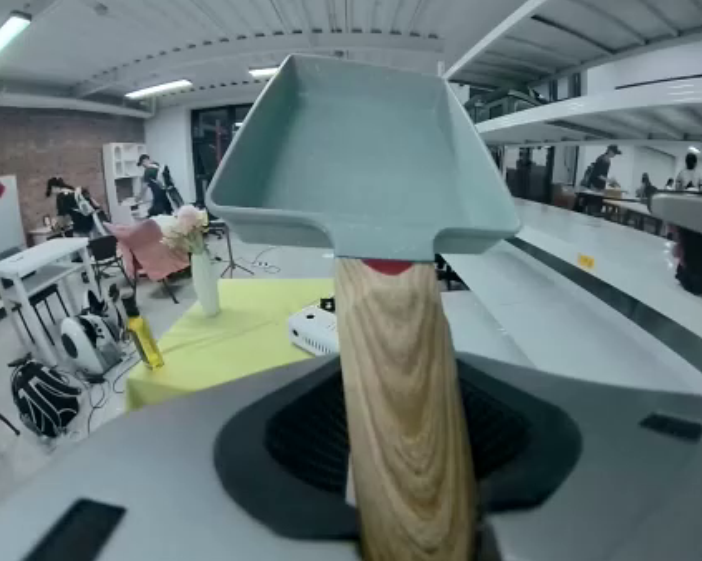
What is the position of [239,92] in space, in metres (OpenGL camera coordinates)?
(-2.271, 3.465, -3.829)

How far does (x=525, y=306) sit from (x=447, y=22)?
3027mm

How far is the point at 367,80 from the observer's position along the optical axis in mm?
184

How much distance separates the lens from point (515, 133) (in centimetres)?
91.4

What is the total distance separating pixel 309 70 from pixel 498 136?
1.352 metres

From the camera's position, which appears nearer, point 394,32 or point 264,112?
point 264,112

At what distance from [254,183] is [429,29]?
11.293 ft

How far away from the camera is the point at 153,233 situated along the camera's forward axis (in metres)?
2.000

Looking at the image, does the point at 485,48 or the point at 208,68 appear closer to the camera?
the point at 485,48

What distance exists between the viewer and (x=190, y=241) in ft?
2.339

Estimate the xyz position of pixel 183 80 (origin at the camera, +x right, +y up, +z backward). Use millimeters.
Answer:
(-2472, 2613, -2528)

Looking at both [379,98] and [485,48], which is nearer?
[379,98]

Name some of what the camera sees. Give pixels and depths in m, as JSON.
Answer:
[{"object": "pan", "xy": [347, 163], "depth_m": 0.167}]

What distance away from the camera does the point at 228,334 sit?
28.56 inches

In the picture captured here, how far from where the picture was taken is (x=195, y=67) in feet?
9.105

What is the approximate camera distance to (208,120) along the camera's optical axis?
165.60 inches

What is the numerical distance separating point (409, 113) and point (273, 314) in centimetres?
75.0

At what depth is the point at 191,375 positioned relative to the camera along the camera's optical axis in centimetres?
56.9
